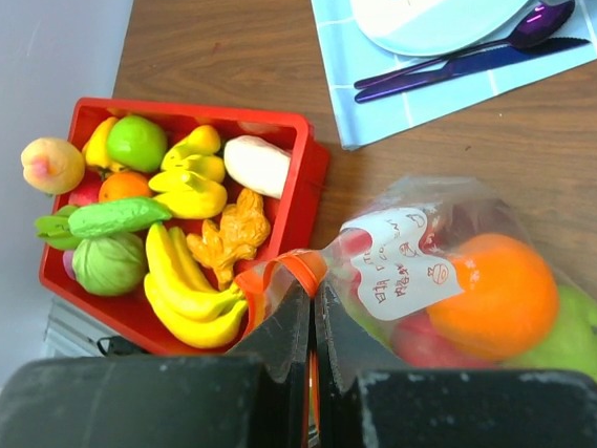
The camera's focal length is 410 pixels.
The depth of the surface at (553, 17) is 33.3 centimetres.
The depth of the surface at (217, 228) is 53.4 centimetres.
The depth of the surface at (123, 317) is 54.1 centimetres.
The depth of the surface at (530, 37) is 35.1 centimetres.
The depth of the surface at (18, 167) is 67.1 centimetres.
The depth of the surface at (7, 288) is 69.5 centimetres.
